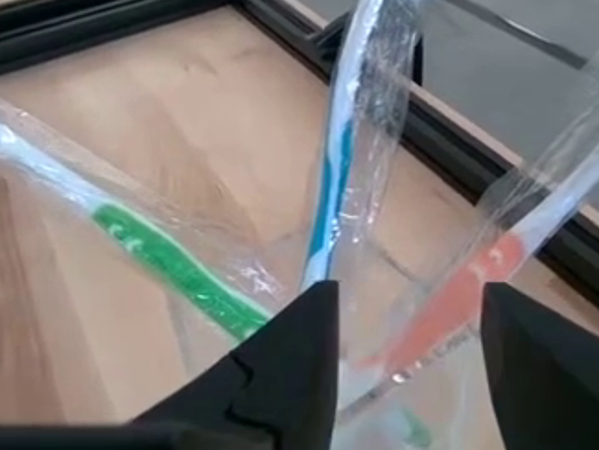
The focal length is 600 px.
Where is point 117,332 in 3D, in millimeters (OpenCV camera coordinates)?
(-75, 45, 259)

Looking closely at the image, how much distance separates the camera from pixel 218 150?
0.342 meters

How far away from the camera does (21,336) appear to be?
0.264m

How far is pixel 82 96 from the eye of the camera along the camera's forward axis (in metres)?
0.399

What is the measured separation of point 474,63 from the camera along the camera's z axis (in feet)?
6.471

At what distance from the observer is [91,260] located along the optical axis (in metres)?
0.291

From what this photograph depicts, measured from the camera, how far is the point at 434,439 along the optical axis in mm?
205

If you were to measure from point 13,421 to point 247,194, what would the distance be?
142 millimetres

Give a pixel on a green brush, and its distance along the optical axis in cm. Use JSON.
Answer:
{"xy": [43, 174], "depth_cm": 15.0}

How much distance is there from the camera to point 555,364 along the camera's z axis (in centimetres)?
7.2

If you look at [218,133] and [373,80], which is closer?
[373,80]

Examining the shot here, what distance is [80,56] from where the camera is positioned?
0.438m

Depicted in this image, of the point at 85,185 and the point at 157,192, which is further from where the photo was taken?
the point at 157,192

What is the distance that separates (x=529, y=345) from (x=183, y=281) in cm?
10.1

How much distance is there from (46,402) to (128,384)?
0.031 metres

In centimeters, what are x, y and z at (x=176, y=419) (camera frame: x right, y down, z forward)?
(-1.2, 1.9, 6.0)

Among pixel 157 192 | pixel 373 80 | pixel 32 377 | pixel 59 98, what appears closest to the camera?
pixel 373 80

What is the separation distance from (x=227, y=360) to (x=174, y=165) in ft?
0.897
